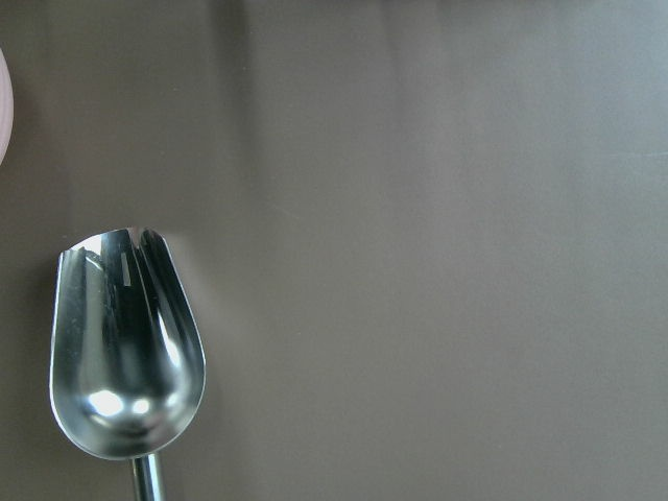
Query: Tell me how far into the scene the metal scoop at (126, 346) sits, measured from the camera.
Result: 12.3 inches
Query: Is the distance from the camera to point (80, 438) smaller than the distance from the camera to point (510, 176)? Yes or no?
Result: yes
Query: how far away is point (480, 27) from the camera in this shot
Result: 13.8 inches
